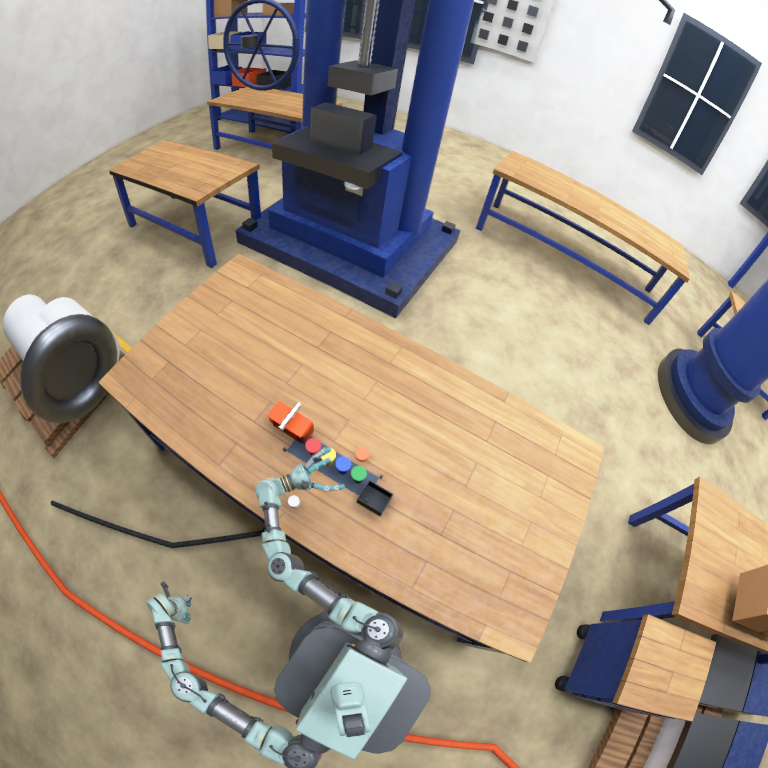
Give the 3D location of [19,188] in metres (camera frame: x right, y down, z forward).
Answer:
(-5.155, -2.765, 3.379)

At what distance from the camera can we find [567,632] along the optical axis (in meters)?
1.930

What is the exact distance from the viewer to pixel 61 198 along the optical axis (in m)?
3.673

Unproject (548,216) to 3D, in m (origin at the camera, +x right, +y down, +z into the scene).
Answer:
(2.074, -2.111, 4.379)

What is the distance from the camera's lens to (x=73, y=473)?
6.695ft

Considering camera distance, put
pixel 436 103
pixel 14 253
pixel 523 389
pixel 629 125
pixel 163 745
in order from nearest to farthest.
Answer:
pixel 163 745 < pixel 436 103 < pixel 523 389 < pixel 14 253 < pixel 629 125

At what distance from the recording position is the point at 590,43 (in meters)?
3.468

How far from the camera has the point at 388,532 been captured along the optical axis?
144.6 centimetres

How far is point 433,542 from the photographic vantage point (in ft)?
4.736

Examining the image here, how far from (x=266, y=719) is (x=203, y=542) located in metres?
1.078

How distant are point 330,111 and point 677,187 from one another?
534.0 cm

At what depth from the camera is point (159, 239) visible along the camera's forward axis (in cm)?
331.0

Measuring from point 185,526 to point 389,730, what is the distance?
1.682 metres

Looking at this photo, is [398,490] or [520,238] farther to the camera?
[520,238]

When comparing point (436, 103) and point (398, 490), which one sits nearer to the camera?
point (398, 490)

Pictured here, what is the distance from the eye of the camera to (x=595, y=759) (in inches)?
54.04

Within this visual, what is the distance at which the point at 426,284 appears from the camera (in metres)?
3.334

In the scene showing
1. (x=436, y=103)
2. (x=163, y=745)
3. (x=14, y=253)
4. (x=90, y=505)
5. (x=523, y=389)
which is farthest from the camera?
(x=14, y=253)

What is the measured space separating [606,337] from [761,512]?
2.513 meters

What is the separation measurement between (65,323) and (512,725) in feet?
11.117

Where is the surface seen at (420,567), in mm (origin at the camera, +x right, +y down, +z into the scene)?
(138, 696, 1385)

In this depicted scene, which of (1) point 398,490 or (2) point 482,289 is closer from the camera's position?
(1) point 398,490

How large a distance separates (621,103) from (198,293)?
5954 millimetres
